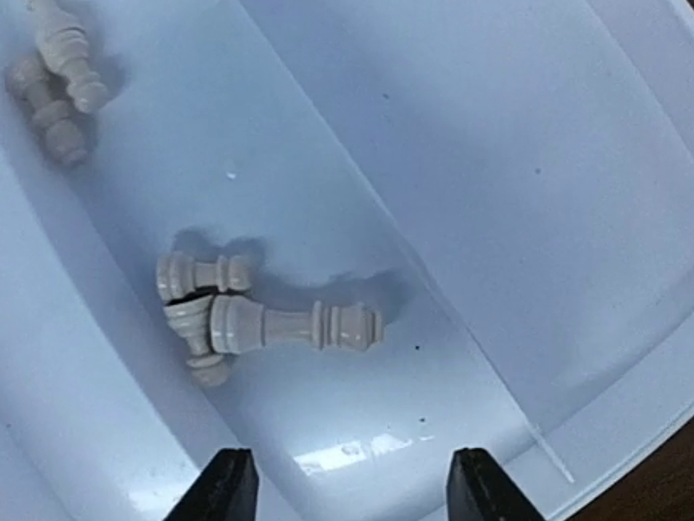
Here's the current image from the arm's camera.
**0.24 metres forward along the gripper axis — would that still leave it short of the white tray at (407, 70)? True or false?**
false

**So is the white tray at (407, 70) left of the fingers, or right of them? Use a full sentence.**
From the hand's current position, the white tray at (407, 70) is to the right.

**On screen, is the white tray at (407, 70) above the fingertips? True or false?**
True.

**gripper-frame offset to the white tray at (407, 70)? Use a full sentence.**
The gripper should go 0.018 metres to the right, 0.055 metres up and 0.102 metres forward.

